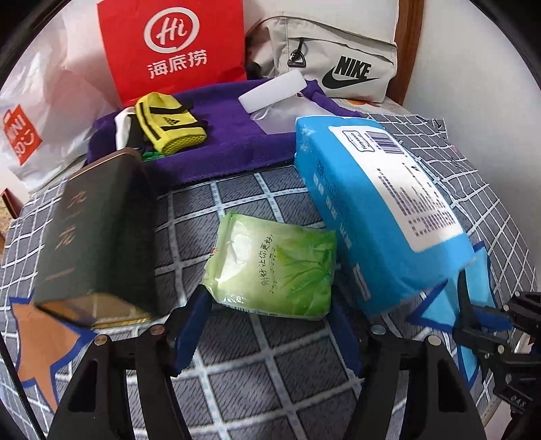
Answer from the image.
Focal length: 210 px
Prompt: will need to grip the green tissue pack at (265, 268), how wide is it
(Unit: cm) Digits only.
Response: 7.0

Prompt: Who's closer to the camera, the purple cloth at (235, 146) or the green tissue pack at (265, 268)?
Response: green tissue pack

